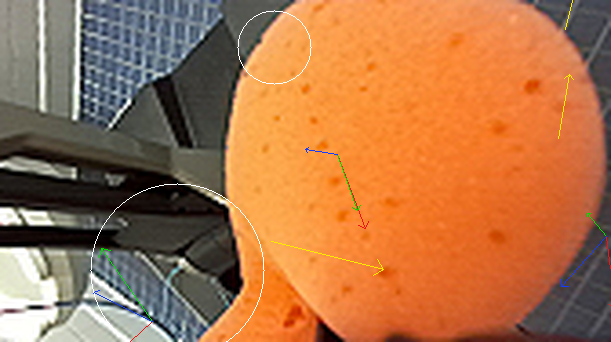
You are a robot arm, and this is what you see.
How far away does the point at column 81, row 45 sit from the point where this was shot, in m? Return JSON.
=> {"result_m": 1.050}
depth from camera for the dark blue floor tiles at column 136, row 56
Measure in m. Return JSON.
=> {"result_m": 0.946}
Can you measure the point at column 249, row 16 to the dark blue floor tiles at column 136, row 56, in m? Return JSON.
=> {"result_m": 0.660}
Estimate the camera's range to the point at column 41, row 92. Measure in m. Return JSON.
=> {"result_m": 1.035}
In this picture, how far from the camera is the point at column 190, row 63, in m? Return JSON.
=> {"result_m": 0.578}
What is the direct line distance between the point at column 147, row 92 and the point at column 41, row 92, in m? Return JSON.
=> {"result_m": 0.737}
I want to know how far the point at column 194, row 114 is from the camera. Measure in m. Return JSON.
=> {"result_m": 0.569}
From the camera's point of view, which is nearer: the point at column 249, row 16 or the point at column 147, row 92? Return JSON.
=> {"result": "point at column 249, row 16"}
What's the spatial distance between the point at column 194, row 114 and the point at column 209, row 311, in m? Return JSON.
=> {"result_m": 0.344}
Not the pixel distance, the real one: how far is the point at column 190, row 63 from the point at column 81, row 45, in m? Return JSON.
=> {"result_m": 0.741}
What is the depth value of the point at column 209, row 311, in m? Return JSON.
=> {"result_m": 0.542}
